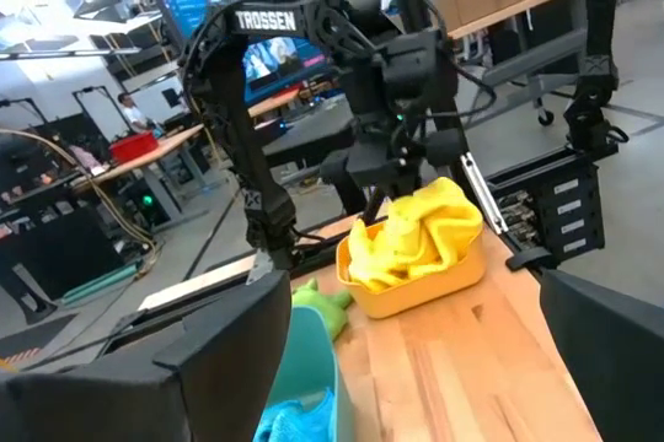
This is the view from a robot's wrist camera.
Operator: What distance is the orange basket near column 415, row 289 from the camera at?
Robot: 53.3 centimeters
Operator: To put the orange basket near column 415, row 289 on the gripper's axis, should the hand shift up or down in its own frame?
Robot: down
